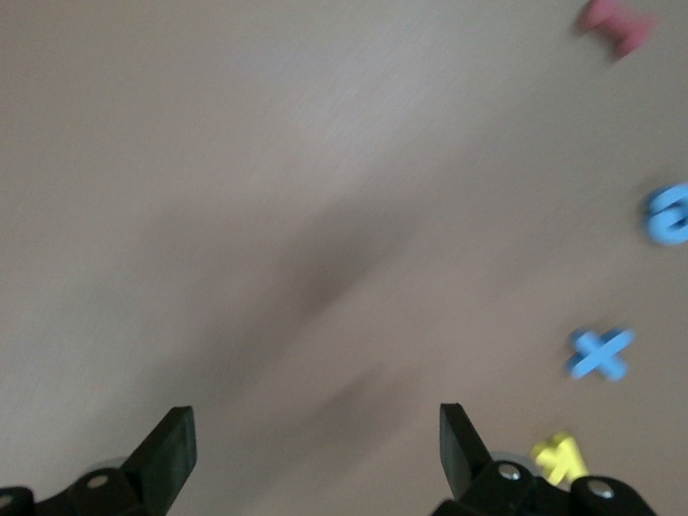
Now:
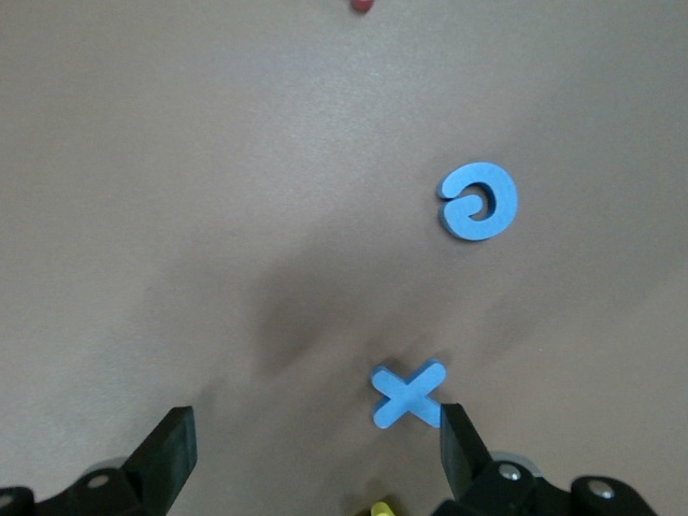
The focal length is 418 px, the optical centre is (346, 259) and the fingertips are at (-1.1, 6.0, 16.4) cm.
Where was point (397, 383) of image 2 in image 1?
[590, 346]
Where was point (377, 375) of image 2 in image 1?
[574, 339]
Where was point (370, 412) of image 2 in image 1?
[564, 366]
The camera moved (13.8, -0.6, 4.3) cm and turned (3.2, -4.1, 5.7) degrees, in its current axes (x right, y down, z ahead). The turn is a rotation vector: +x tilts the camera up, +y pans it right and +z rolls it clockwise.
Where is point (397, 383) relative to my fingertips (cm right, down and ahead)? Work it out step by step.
In image 1: (590, 346)
Lens distortion: small
Without the rotation = (590, 346) rotated by (-3.2, 4.1, -5.7) degrees = (644, 348)
Disparity in x = 644 - 397 = 247 px
Pixels from centre = 644 - 346 = 298 px
Depth = (focal length · move right - pixels from centre · move ahead) / disparity = (418 · 13.8 - 298 · 4.3) / 247 = (5768.4 - 1281.4) / 247 = 4487 / 247 = 18.2 cm
Right of the camera = (x - centre x) · depth / focal length = (397 - 346) · 18.2 / 418 = 2.2 cm
Down from the camera = (y - centre y) · depth / focal length = (383 - 259) · 18.2 / 418 = 5.4 cm
Offset = (right, down, depth) - fingertips = (2.2, 5.4, 18.2) - (-1.1, 6.0, 16.4) = (3.3, -0.6, 1.8) cm
Would the fingertips close on that exact spot? no
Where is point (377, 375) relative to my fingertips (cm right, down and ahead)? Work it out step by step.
In image 1: (574, 339)
Lens distortion: small
Without the rotation = (574, 339) rotated by (-3.2, 4.1, -5.7) degrees = (626, 342)
Disparity in x = 626 - 377 = 249 px
Pixels from centre = 626 - 346 = 280 px
Depth = (focal length · move right - pixels from centre · move ahead) / disparity = (418 · 13.8 - 280 · 4.3) / 249 = (5768.4 - 1204) / 249 = 4564.4 / 249 = 18.3 cm
Right of the camera = (x - centre x) · depth / focal length = (377 - 346) · 18.3 / 418 = 1.4 cm
Down from the camera = (y - centre y) · depth / focal length = (375 - 259) · 18.3 / 418 = 5.1 cm
Offset = (right, down, depth) - fingertips = (1.4, 5.1, 18.3) - (-1.1, 6.0, 16.4) = (2.5, -0.9, 1.9) cm
Would the fingertips close on that exact spot? no
